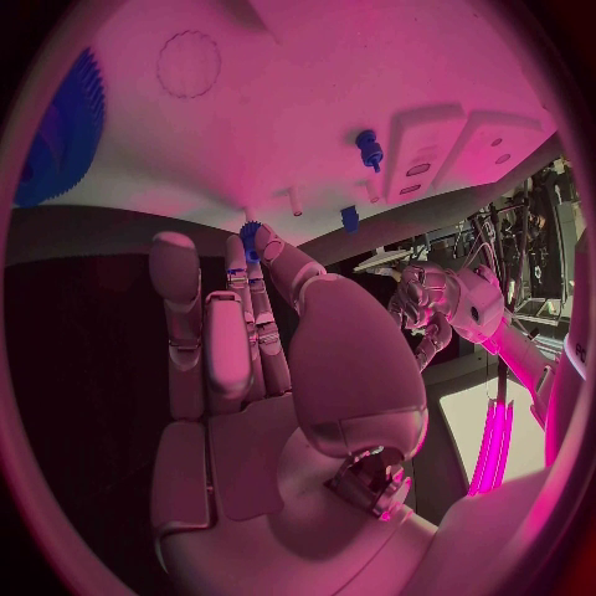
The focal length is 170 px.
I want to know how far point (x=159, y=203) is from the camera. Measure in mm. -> 86 mm or so.
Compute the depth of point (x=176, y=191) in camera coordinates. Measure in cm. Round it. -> Its depth is about 9 cm.
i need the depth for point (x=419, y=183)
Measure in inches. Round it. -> Roughly 5 in.
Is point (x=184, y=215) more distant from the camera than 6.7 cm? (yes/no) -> yes
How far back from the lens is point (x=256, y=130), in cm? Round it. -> Point (x=256, y=130) sits about 7 cm away.
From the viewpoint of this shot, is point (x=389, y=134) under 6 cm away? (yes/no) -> no
